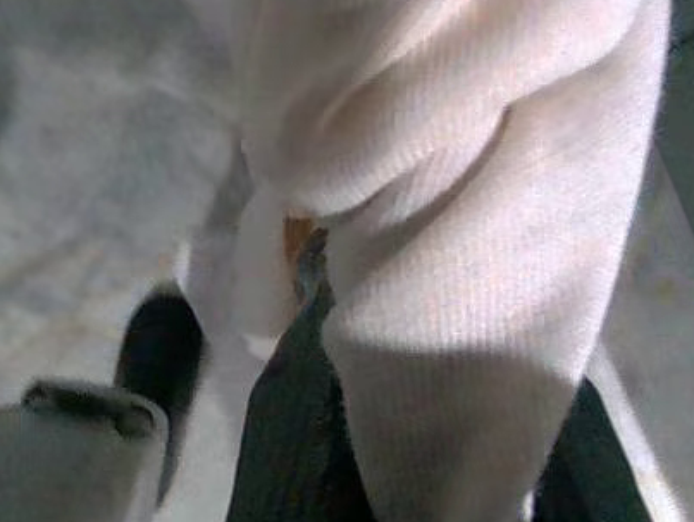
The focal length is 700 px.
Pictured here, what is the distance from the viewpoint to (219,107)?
0.634 metres

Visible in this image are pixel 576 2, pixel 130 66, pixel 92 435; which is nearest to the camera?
pixel 576 2

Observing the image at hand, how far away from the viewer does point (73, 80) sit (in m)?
0.611

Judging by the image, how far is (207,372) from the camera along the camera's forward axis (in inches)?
24.92

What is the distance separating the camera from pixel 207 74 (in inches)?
24.85

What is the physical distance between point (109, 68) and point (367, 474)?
0.624 metres

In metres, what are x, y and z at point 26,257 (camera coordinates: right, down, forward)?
(-0.281, -0.003, 0.605)

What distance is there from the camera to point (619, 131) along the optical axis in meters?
0.062

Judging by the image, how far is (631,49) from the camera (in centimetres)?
6.2

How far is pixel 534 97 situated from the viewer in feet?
0.197

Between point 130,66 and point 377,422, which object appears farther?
point 130,66

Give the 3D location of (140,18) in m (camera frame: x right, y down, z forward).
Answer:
(-0.189, -0.222, 0.620)

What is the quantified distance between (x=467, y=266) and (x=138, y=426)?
284 mm

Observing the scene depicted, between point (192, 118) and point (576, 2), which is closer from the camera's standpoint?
point (576, 2)

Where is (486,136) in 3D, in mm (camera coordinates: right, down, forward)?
(12, -11, 60)

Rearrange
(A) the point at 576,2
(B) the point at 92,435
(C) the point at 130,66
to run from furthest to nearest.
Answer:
(C) the point at 130,66, (B) the point at 92,435, (A) the point at 576,2

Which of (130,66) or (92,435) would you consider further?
(130,66)

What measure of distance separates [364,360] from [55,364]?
0.610 m

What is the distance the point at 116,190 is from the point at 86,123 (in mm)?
66

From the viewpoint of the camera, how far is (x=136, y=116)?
620 mm

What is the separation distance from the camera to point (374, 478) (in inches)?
2.46

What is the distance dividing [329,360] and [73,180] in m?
0.603

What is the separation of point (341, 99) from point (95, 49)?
0.623m
